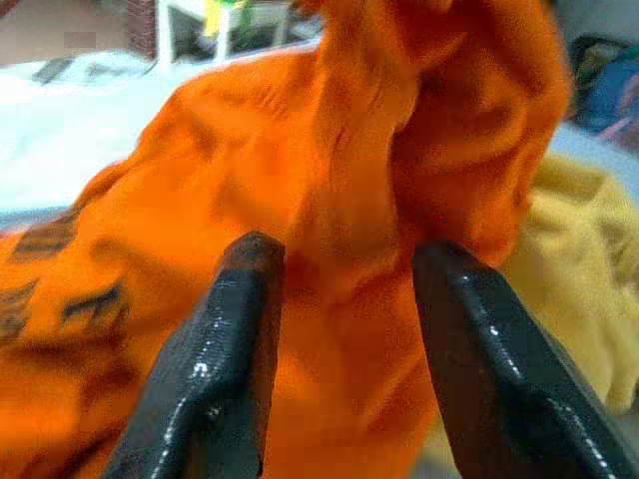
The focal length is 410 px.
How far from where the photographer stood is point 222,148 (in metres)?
0.126

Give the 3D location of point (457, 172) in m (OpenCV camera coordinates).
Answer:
(0.035, -0.016, 0.102)

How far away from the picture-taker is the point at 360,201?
9.7 centimetres

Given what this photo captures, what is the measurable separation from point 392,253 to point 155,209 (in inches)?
2.90

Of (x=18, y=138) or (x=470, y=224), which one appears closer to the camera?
(x=470, y=224)

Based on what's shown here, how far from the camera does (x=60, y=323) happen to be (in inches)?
4.48

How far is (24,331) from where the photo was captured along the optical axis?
116 millimetres

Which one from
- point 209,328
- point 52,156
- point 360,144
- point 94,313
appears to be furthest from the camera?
point 52,156

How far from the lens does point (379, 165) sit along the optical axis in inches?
3.61

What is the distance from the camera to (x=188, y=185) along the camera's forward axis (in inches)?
5.01

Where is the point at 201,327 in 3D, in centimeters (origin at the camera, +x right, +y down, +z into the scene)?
(-1.8, 1.4, 6.2)

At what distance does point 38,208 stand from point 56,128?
10.1 cm

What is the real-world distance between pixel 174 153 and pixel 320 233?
6.6 centimetres

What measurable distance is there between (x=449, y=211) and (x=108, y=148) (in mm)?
310

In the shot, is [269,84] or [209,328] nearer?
[209,328]

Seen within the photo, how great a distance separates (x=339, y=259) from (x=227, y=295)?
0.138 ft

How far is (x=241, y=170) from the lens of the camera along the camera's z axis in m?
0.117

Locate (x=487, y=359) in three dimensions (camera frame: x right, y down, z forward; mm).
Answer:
(25, 19, 61)

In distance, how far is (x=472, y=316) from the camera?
6.7 centimetres

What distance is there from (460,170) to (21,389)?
0.441ft

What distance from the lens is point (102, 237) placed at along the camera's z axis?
119 millimetres

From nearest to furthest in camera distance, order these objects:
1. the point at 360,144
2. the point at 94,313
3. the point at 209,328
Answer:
the point at 209,328, the point at 360,144, the point at 94,313

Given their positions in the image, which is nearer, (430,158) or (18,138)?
(430,158)
